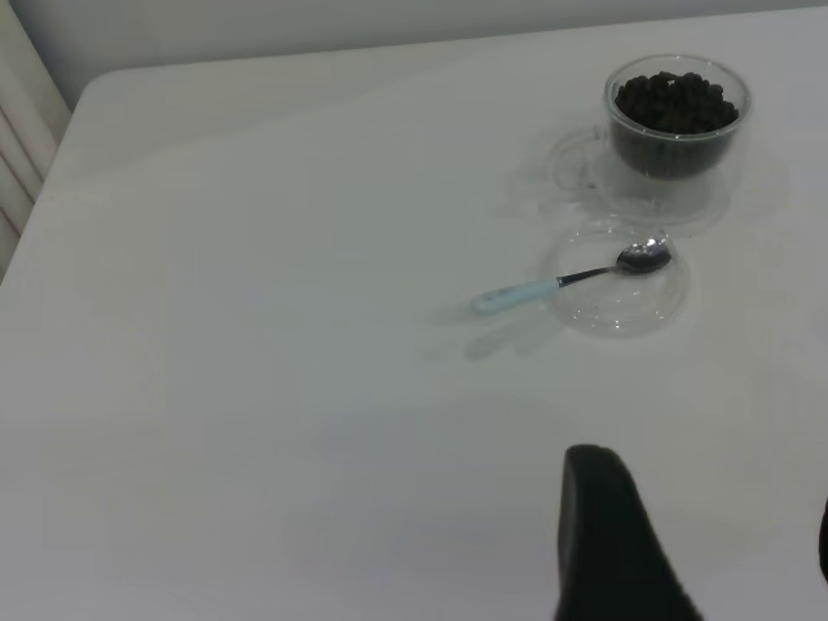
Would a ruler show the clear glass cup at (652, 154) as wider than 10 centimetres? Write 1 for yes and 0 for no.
0

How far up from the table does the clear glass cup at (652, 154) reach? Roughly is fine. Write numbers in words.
seven centimetres

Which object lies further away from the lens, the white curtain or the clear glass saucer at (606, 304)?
the white curtain

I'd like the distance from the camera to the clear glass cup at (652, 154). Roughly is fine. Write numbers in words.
forty-eight centimetres

